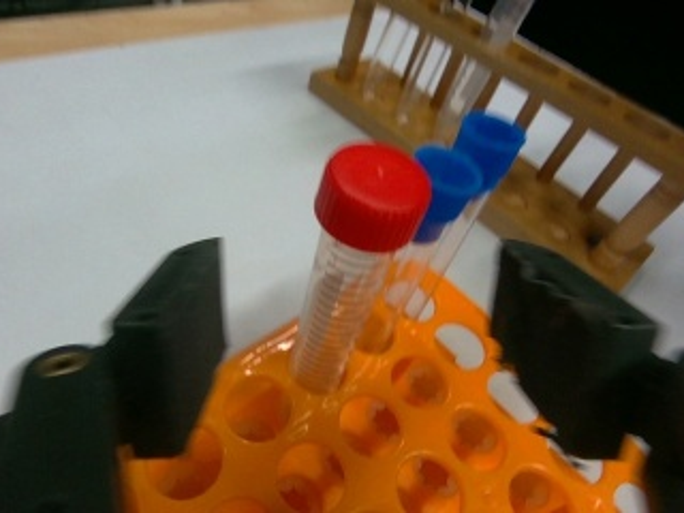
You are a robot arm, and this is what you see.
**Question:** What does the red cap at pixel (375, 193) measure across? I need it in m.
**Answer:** It's about 0.020 m across.

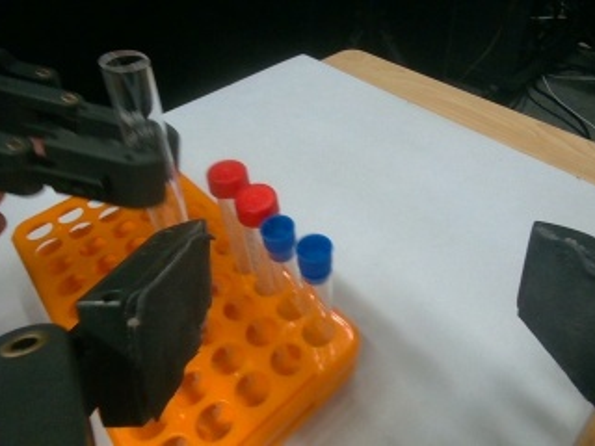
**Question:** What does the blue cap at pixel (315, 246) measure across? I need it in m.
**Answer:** It's about 0.013 m across.

